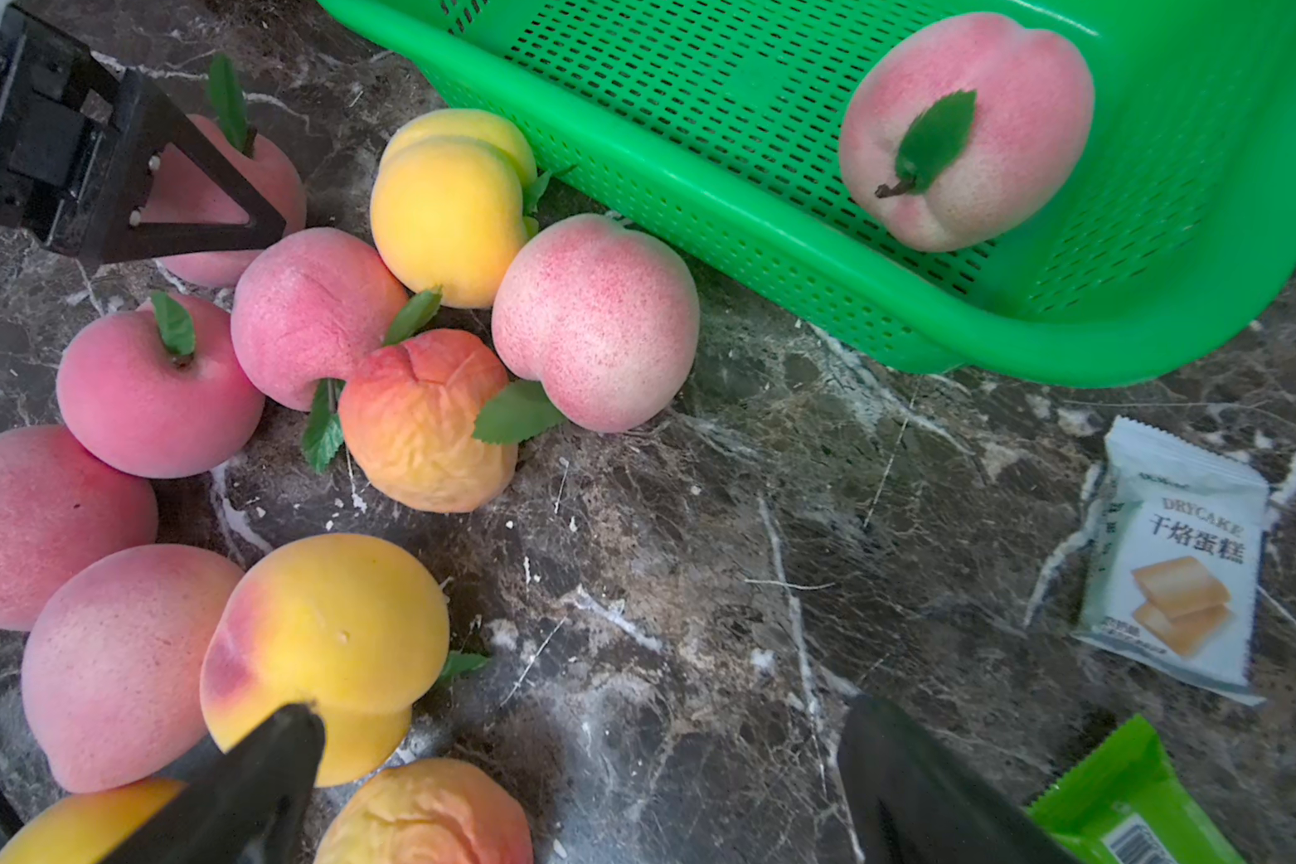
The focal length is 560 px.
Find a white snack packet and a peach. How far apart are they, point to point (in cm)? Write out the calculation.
White snack packet: at (1176, 565), depth ≈ 20.0 cm
Peach: at (1026, 75), depth ≈ 18.9 cm
Offset in the image plane ≈ 17.0 cm
Depth offset = 20.0 − 18.9 = 1.1 cm
Straight-line distance = √(offset in the image plane² + depth offset²) = √(17.0² + 1.1²) = 17.0 cm
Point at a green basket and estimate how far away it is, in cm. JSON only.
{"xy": [672, 47], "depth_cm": 31.2}
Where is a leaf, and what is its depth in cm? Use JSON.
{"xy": [517, 413], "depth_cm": 21.6}
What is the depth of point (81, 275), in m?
0.340
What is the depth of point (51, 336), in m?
0.331
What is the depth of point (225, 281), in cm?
29.3
